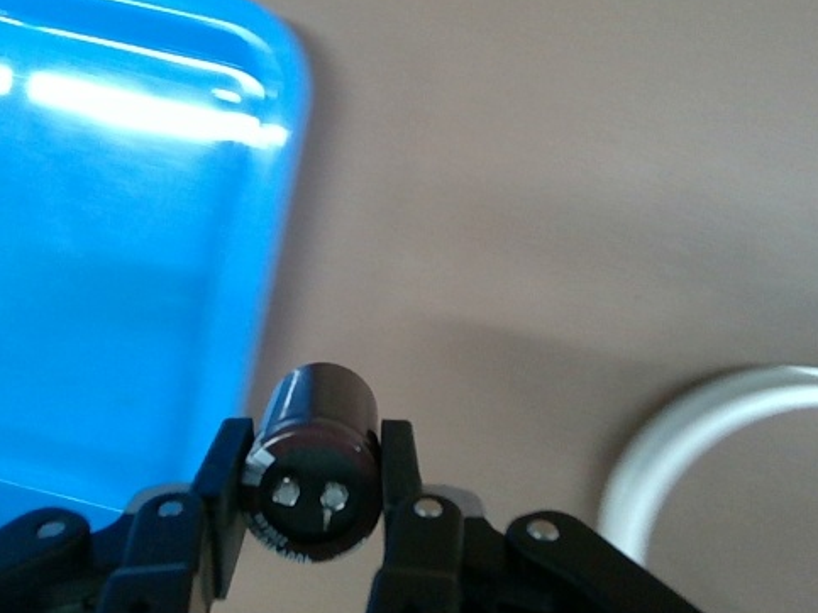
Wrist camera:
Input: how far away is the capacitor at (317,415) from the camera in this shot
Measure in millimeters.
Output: The capacitor at (317,415) sits about 142 mm away.
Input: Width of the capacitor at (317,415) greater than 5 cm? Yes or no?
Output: no
